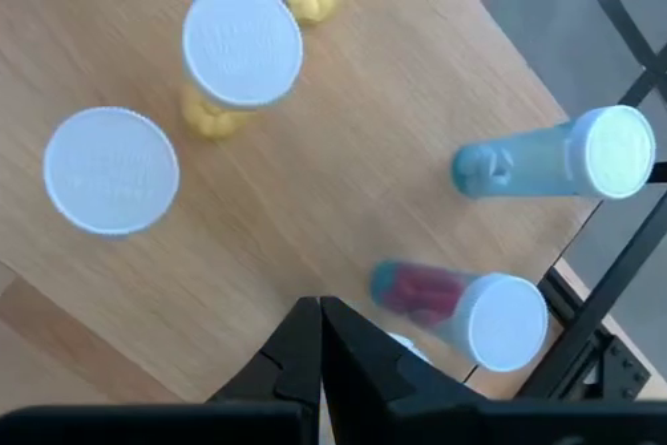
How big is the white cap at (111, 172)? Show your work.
True size ≈ 2.6 cm
Endpoints: (44, 172), (178, 172)
Size in pixels = 178 − 44 = 134 px
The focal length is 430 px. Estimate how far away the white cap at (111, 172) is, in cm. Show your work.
Distance = focal length × true size ÷ size in pixels = 430 × 2.6 ÷ 134 = 8.3 cm
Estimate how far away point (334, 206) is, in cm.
16.7
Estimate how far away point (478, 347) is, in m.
0.113
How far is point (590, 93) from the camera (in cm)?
143.5
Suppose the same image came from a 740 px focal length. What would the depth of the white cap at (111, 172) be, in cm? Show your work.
Distance = focal length × true size ÷ size in pixels = 740 × 2.6 ÷ 134 = 14.4 cm
